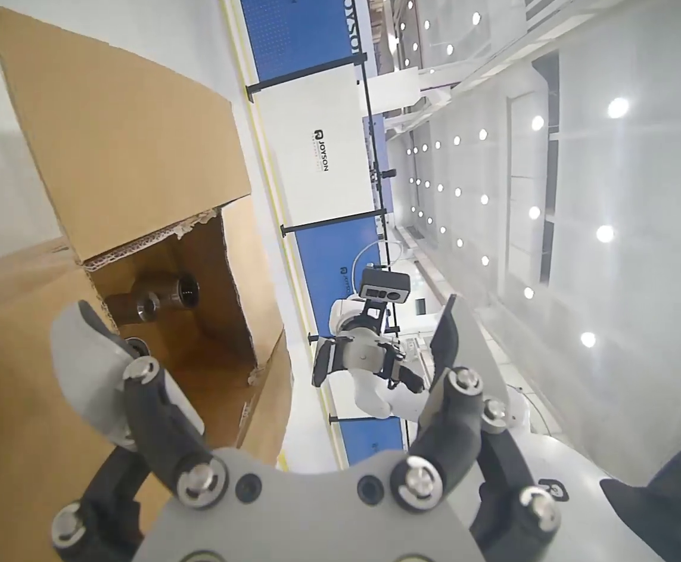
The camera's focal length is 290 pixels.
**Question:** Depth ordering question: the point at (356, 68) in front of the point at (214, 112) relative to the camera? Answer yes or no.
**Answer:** No.

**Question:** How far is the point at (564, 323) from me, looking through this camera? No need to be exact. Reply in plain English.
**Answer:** Depth: 4.7 meters.

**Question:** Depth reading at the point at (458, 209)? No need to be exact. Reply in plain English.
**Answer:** Depth: 6.9 meters.

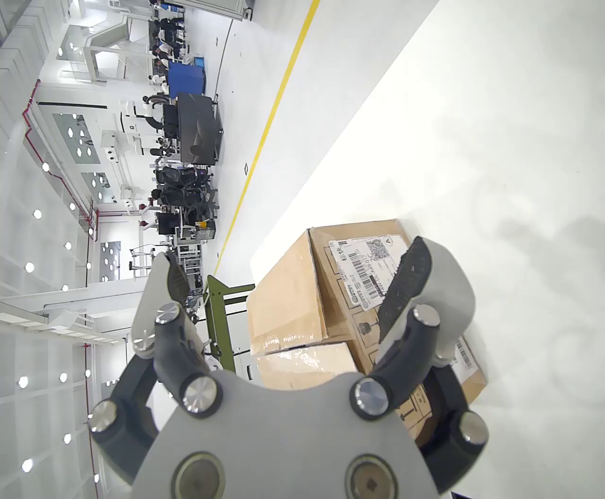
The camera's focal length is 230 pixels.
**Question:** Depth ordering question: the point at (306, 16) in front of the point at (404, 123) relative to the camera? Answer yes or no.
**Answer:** No.

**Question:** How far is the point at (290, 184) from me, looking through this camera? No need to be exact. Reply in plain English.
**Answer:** Depth: 1.9 meters.

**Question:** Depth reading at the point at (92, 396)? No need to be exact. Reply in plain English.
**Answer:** Depth: 5.1 meters.

